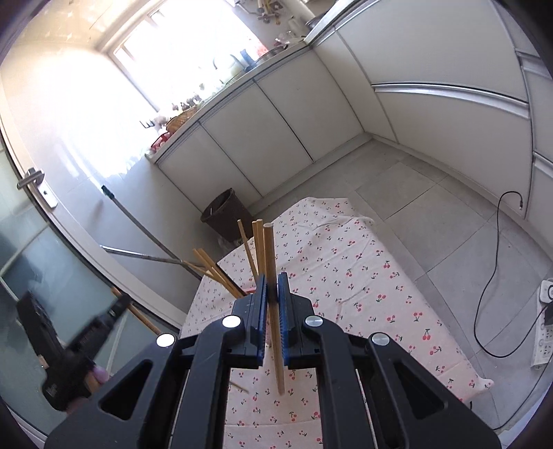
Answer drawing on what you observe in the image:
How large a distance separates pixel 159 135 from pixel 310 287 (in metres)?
1.41

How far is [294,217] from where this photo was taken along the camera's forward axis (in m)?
0.63

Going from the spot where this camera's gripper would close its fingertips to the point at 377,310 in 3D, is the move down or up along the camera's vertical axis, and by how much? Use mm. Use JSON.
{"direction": "down", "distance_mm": 95}

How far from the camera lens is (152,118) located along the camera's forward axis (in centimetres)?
142.5

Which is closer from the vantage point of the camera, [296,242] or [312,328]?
[312,328]

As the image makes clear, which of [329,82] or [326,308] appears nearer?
[326,308]

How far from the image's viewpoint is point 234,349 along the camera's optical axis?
6.5 cm

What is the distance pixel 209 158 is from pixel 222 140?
13.7 centimetres

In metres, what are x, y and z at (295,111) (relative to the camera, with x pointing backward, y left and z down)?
(-1.101, -0.133, -0.682)

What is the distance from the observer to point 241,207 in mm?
1203

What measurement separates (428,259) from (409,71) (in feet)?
1.96

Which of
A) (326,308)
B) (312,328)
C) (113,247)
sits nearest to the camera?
(312,328)

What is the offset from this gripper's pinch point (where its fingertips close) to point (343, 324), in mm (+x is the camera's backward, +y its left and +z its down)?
(-187, -117, 123)

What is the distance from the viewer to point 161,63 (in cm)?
129.1

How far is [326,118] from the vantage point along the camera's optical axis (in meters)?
1.13

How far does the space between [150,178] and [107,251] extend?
64.1cm

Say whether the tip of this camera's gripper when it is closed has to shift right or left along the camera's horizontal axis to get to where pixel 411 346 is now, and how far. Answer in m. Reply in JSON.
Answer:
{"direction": "right", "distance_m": 0.192}

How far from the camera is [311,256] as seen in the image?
1.576ft

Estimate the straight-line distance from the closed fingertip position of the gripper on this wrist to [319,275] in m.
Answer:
0.32

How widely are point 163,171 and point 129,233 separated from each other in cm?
61.0

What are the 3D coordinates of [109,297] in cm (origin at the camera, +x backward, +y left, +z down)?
(-46.6, 48.1, 20.3)

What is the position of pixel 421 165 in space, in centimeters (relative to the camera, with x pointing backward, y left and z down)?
(-78.7, -69.1, -29.2)

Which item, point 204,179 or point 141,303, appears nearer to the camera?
point 141,303

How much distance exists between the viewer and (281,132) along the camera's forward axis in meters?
1.17

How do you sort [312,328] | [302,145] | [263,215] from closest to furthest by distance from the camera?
[312,328], [302,145], [263,215]

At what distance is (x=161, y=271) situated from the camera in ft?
2.73

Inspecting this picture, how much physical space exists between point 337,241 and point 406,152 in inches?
32.91
